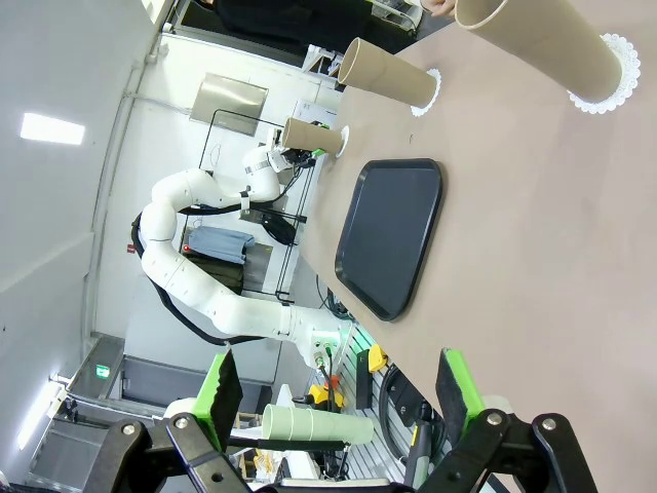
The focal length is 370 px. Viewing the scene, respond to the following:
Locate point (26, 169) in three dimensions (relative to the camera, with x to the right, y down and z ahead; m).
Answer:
(-2.375, -0.702, 2.157)

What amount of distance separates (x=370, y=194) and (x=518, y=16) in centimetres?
55.9

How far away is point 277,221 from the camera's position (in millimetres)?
4209

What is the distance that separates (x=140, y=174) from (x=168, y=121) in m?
0.706

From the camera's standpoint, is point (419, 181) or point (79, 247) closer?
point (419, 181)

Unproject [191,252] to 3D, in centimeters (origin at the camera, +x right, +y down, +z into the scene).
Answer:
(-155.9, -8.7, 400.0)

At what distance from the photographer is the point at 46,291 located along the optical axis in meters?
2.840

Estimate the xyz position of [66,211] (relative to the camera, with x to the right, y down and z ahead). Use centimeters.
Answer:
(-258.5, -47.8, 299.4)

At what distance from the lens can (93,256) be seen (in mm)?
3843

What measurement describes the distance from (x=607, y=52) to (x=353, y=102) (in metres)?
0.859

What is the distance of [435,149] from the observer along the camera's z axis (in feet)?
1.827

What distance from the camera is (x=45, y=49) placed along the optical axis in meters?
1.855

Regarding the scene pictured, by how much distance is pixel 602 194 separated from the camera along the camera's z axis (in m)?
0.269

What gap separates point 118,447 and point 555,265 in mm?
358

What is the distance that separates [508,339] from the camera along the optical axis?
0.349 metres

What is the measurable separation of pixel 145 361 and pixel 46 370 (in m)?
1.419

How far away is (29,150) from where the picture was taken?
212.3 cm

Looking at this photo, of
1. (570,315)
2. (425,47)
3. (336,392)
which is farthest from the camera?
(336,392)

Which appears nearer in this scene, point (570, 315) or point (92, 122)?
point (570, 315)

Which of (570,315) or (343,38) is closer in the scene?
(570,315)

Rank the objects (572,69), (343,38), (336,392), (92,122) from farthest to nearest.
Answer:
(92,122) > (343,38) > (336,392) > (572,69)

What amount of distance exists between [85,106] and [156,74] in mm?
1276

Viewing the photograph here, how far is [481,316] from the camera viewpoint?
39.5cm
